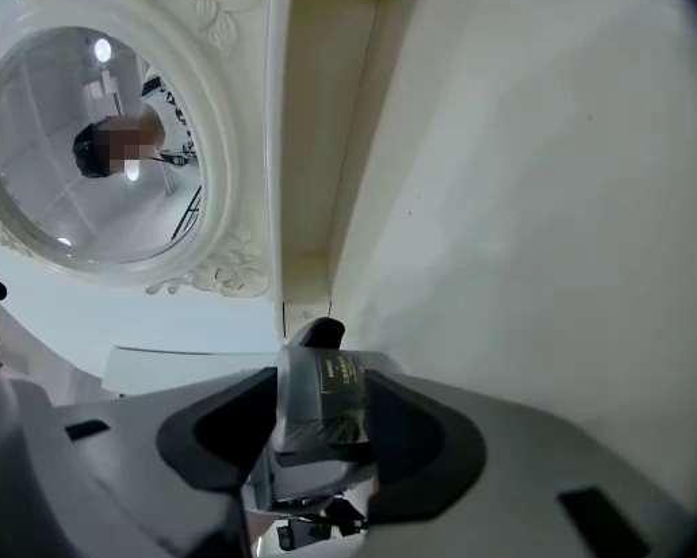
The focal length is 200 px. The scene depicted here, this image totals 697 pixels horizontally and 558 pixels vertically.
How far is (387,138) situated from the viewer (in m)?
0.147

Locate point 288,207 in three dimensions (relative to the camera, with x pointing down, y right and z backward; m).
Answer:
(-0.096, -0.079, -0.258)

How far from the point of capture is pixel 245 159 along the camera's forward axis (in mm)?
199

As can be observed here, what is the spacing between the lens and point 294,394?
3.57 inches

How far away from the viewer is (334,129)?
0.193m

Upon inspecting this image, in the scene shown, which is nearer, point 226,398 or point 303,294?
point 226,398

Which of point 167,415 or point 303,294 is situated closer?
point 167,415

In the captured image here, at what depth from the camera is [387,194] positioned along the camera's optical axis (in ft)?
0.531

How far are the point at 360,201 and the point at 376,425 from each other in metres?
0.195

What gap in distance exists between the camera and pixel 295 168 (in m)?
0.217

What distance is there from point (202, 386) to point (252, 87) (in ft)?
0.829

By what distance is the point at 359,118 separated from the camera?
7.17 inches

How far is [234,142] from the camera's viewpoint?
0.177 meters

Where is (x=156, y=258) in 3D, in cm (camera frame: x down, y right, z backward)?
(-3.7, -38.1, -30.2)

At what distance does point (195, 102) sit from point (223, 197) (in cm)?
12.5

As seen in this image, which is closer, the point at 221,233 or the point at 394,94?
the point at 394,94

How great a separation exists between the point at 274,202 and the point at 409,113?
4.74 inches
